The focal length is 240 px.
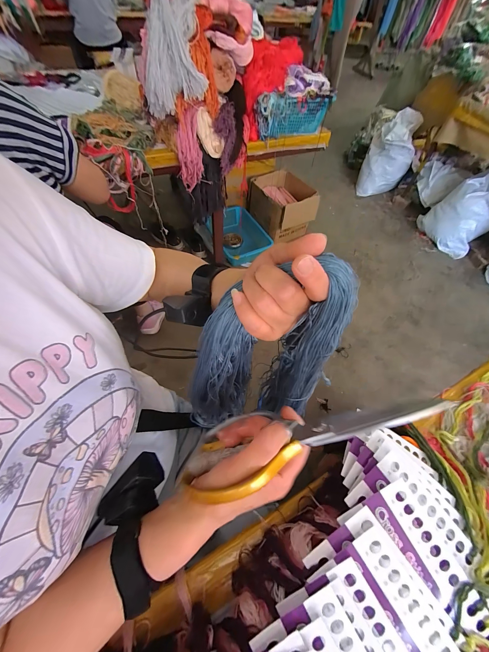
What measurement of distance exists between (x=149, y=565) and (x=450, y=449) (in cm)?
42.5

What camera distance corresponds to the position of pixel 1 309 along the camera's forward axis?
0.153 m

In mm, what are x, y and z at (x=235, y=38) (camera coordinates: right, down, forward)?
(-26, -913, 759)

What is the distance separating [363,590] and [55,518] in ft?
0.892

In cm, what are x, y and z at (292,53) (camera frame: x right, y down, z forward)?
(17.7, -99.2, 86.9)

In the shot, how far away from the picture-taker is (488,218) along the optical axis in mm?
1492

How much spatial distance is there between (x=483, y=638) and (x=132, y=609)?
323mm

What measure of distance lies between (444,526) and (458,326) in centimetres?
143.9

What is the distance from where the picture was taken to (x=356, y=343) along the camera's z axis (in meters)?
1.172

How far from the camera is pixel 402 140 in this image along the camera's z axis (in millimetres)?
1715

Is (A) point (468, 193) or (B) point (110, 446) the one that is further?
(A) point (468, 193)

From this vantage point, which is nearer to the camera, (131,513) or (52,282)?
(52,282)

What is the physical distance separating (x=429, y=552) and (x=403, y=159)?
92.46 inches

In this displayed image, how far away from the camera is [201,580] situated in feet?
0.909

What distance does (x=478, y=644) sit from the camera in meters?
0.214

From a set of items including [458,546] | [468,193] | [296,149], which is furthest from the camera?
[468,193]

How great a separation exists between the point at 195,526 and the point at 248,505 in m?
0.045

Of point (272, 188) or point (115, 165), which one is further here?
point (272, 188)

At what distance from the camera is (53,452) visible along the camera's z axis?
174 millimetres

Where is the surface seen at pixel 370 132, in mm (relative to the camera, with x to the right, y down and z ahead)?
(1066, -1625, 1987)

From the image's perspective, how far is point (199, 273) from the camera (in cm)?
28.4

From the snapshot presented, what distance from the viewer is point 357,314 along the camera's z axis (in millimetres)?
1207

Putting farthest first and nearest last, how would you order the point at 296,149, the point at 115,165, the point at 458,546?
the point at 296,149
the point at 115,165
the point at 458,546
